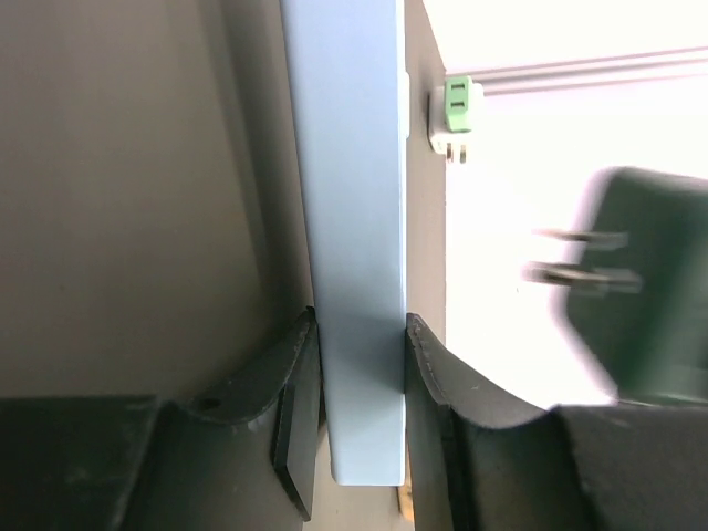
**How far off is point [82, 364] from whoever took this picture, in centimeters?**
7.5 centimeters.

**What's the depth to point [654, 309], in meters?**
0.105 meters.

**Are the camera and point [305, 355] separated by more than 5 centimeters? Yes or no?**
Yes.

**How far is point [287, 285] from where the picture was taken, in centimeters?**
15.0 centimeters.

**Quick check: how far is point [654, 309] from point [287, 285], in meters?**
0.108 meters.

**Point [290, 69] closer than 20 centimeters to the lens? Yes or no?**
Yes.

